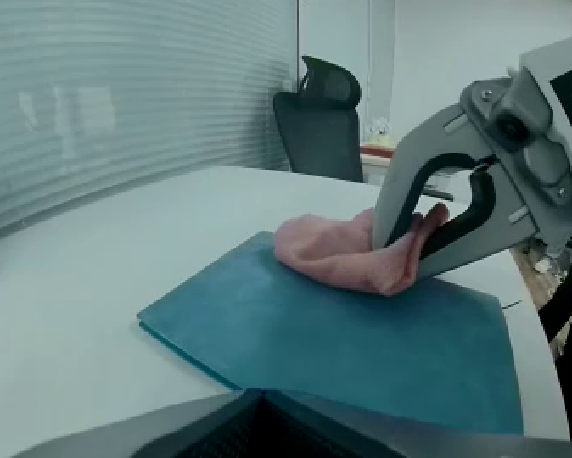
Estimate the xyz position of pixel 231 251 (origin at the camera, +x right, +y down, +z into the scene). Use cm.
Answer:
(-4.8, 2.0, 22.3)

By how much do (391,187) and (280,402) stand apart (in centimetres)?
14.4

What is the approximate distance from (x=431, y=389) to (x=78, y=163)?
1.820ft

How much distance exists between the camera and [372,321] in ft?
0.49

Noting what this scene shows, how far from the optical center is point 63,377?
9.6 cm

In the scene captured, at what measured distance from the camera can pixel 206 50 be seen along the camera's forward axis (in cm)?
56.8

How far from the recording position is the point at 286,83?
90.7 centimetres

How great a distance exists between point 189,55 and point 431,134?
1.980 feet

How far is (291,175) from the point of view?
57.0cm

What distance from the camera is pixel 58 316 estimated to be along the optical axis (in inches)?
5.44

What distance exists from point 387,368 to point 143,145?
0.57m

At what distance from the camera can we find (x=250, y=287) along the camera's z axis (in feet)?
0.58

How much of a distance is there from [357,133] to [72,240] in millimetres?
1065

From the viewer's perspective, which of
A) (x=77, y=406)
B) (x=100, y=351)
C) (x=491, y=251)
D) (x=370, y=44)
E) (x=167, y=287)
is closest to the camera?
(x=77, y=406)

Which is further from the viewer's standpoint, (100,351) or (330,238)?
(330,238)

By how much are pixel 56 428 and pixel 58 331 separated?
3.04 inches

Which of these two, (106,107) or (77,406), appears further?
(106,107)

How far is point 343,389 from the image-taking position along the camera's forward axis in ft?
0.34

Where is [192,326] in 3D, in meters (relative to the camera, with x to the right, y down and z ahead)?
(-0.055, 0.057, 0.138)

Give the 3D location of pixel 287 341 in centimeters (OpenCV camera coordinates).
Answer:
(0.2, 6.2, 13.2)

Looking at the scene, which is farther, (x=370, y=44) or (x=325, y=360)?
(x=370, y=44)

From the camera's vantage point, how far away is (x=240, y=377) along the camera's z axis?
0.11 meters

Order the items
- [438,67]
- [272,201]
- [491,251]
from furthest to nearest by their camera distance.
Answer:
[438,67]
[272,201]
[491,251]
